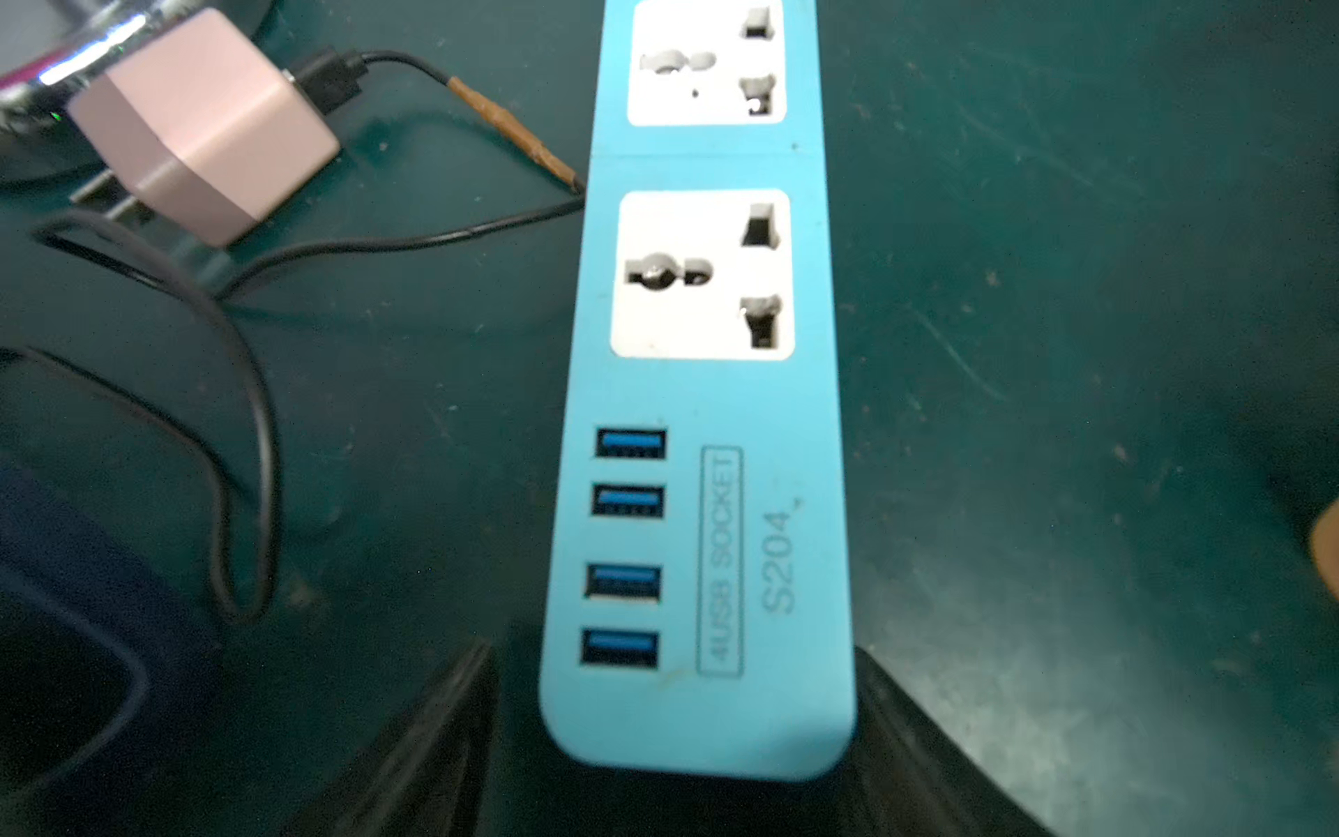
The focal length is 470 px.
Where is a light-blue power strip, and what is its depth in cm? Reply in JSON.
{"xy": [701, 404], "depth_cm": 8.0}
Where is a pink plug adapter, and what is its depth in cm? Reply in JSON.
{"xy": [203, 124], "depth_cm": 12.0}
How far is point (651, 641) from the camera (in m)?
0.072
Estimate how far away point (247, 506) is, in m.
0.115
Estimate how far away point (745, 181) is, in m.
0.090
